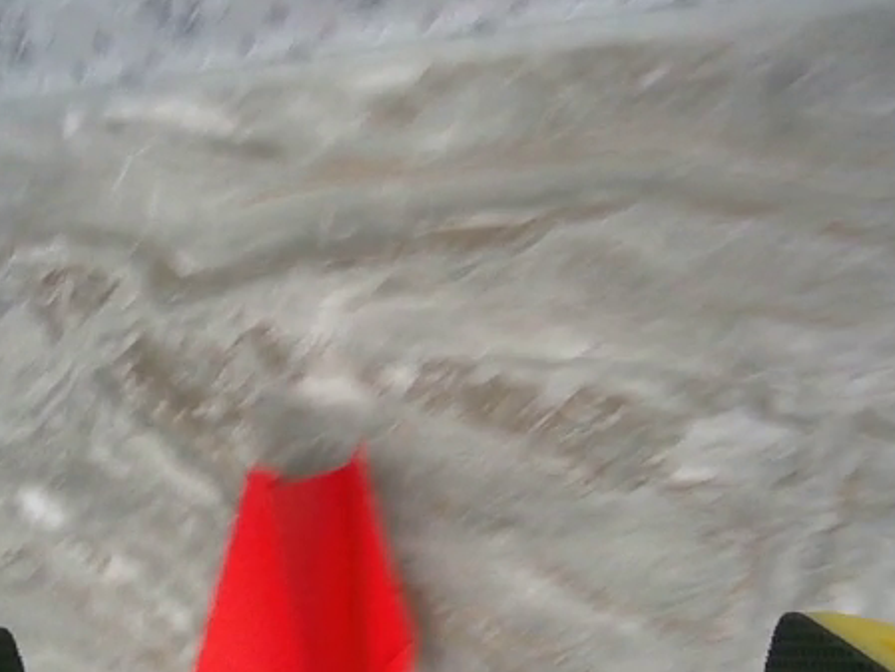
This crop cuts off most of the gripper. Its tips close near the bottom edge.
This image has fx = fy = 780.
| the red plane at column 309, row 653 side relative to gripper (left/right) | left |
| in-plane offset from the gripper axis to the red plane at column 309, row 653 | 3.1 centimetres left and 16.5 centimetres down |
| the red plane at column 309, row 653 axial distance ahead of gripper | 16.2 centimetres |
